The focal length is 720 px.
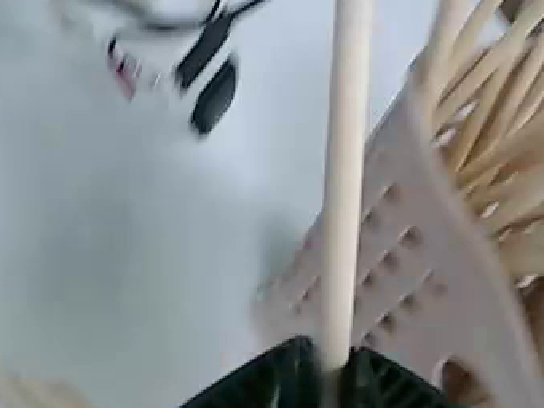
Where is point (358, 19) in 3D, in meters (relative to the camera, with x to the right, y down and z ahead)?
(0.015, -0.031, 0.123)

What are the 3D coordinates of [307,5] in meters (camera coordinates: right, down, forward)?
(0.023, -0.124, 0.460)

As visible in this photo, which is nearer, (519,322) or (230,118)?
(519,322)

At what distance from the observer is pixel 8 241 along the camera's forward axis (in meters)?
0.325

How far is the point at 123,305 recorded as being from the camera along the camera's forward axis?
326 millimetres

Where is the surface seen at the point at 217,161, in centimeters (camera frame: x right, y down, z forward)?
(-2.8, -2.2, 38.1)

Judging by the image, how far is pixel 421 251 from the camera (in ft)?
0.728

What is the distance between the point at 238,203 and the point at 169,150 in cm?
4.3

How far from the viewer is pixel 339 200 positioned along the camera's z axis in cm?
12.8

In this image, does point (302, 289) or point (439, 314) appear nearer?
point (439, 314)

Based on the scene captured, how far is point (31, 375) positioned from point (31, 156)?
0.103 meters

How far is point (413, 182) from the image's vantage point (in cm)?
21.7

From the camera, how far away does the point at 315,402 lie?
0.134m

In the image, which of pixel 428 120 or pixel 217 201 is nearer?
pixel 428 120

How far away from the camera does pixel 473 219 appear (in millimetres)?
201

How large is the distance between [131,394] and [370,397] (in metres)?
0.208

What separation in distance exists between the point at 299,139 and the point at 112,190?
0.108 metres

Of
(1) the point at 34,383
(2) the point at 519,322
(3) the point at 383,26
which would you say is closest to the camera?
(2) the point at 519,322

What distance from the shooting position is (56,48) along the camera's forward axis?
1.268ft

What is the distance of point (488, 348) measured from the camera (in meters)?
0.201

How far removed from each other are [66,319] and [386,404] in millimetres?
226

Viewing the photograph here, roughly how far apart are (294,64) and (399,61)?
74 millimetres

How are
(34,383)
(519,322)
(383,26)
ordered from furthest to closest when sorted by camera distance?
1. (383,26)
2. (34,383)
3. (519,322)
